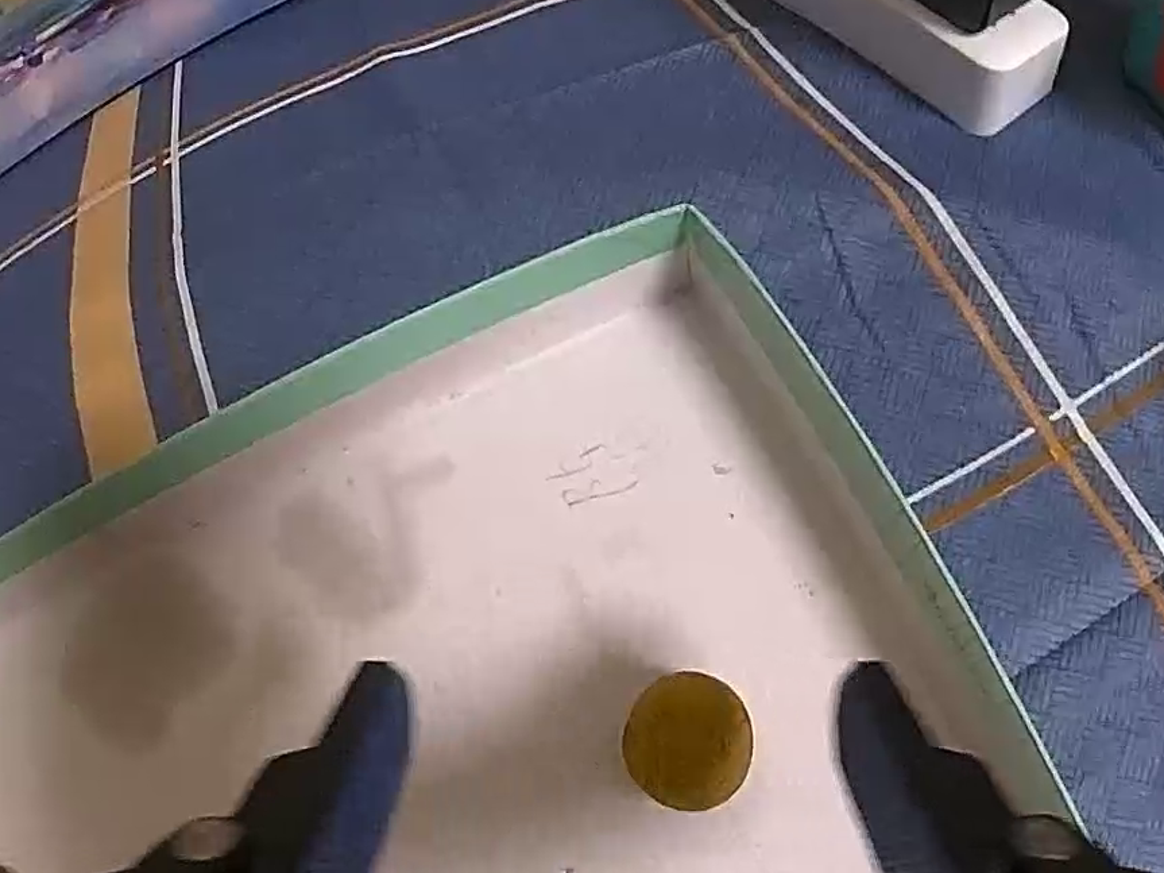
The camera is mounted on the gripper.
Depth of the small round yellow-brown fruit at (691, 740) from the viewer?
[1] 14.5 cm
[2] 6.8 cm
1
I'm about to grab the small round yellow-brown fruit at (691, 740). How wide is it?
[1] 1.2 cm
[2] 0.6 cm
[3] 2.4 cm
3
